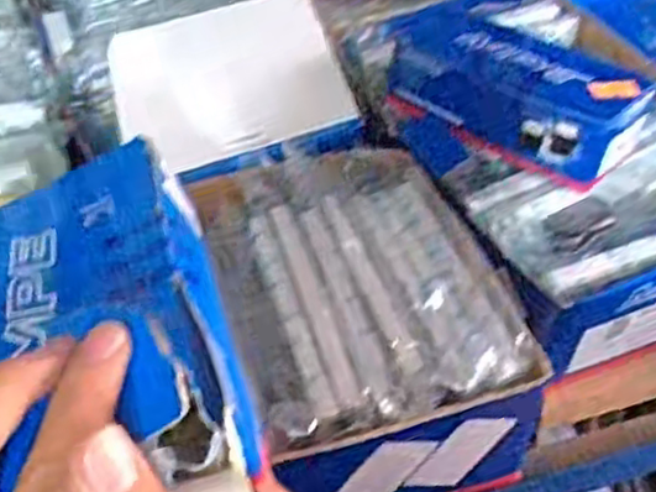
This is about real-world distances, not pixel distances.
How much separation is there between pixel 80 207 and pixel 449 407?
0.16 metres

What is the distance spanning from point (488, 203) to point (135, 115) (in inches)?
7.04

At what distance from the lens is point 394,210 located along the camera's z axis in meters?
0.41

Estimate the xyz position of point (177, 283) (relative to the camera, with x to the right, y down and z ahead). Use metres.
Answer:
(-0.046, 0.011, 0.248)

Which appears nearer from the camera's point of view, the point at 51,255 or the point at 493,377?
the point at 51,255

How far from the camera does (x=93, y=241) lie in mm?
277

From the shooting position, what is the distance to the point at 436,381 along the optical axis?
339 millimetres

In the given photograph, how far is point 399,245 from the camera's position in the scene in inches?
15.54

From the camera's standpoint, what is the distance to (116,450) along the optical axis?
0.19 meters

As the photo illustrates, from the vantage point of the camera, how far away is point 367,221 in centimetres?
40.6

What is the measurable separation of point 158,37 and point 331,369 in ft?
0.65

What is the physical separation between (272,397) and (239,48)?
19.6 cm

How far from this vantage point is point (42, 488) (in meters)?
0.19

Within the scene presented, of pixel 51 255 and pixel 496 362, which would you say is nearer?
pixel 51 255

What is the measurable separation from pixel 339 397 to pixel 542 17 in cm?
28.6

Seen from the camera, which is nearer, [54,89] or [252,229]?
[252,229]

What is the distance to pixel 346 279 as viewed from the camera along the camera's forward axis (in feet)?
1.26

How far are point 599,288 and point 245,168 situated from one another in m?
0.17

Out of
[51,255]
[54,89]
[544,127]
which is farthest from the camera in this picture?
[54,89]

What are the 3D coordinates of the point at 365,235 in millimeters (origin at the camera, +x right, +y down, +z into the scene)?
(17, -5, 401)

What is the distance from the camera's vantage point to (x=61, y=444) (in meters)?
0.20

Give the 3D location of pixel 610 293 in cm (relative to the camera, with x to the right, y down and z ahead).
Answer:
(12.3, 2.1, 37.8)

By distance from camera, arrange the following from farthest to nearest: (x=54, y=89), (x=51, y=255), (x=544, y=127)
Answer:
(x=54, y=89)
(x=544, y=127)
(x=51, y=255)
